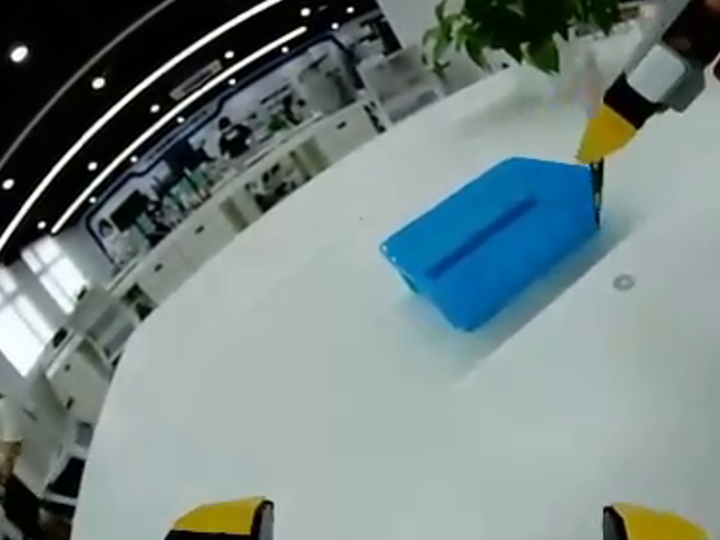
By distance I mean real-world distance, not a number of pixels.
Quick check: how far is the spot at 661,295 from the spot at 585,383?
8.6 centimetres

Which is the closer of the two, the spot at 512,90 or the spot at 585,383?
the spot at 585,383

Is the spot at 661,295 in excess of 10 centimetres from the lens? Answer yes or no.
yes

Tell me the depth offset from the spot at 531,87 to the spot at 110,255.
409.0 centimetres

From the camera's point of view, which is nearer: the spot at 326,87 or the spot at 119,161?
the spot at 326,87

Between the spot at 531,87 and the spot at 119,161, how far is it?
546.1 centimetres

